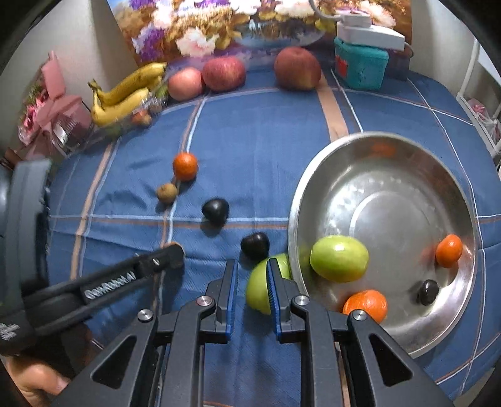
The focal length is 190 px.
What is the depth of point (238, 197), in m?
0.208
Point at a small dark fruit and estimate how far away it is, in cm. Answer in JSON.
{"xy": [254, 245], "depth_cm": 16.8}
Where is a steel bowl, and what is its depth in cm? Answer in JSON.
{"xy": [376, 188], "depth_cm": 17.8}
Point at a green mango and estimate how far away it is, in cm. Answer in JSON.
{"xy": [340, 259], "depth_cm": 13.3}
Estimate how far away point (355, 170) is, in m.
0.184
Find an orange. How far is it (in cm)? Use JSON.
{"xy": [371, 301], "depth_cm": 11.6}
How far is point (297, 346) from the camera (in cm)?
14.2
